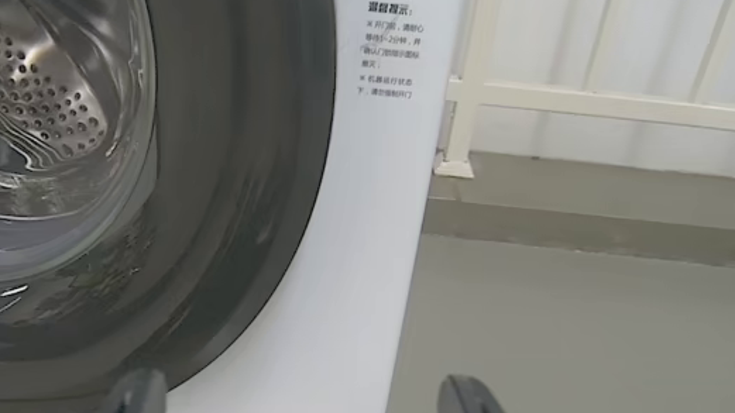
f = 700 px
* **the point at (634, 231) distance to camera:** 127.8 cm
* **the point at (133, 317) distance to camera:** 39.5 cm
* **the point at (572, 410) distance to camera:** 87.7 cm
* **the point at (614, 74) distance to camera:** 135.2 cm
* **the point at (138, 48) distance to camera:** 37.7 cm
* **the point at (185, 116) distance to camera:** 35.6 cm
